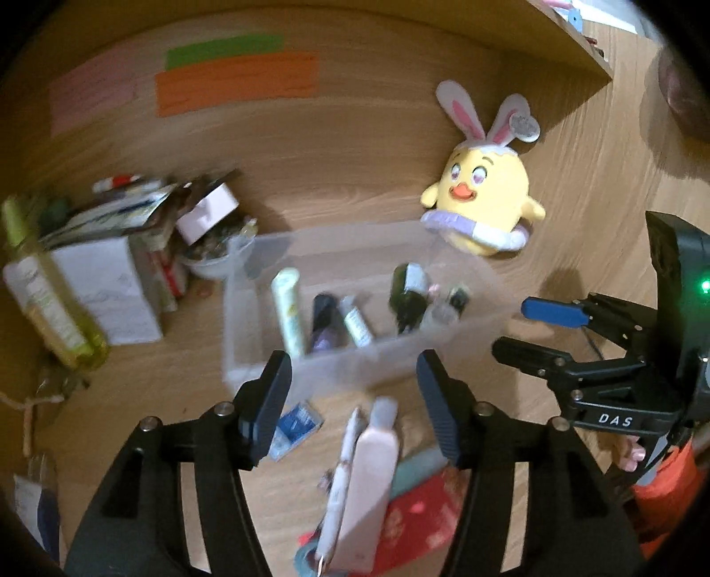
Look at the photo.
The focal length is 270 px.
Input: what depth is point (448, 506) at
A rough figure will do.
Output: approx. 0.14 metres
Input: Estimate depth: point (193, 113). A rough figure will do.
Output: approx. 0.24 metres
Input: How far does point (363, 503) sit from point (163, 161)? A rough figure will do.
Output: approx. 0.41 metres
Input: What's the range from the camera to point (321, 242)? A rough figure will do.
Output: approx. 0.30 metres
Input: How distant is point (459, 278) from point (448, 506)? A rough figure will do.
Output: approx. 0.25 metres
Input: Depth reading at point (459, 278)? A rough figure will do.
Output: approx. 0.31 metres
